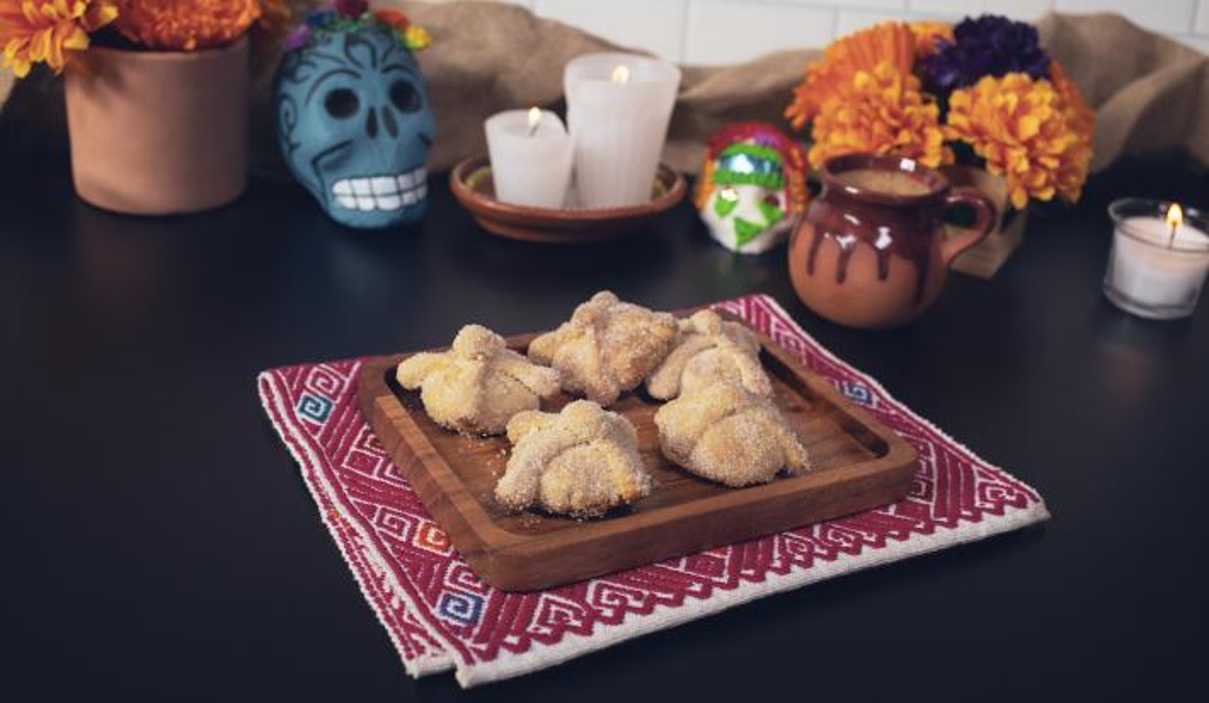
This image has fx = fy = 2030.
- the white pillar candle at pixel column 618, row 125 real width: 0.06 m.
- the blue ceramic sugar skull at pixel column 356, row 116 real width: 0.09 m.
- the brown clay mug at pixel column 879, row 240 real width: 0.11 m.
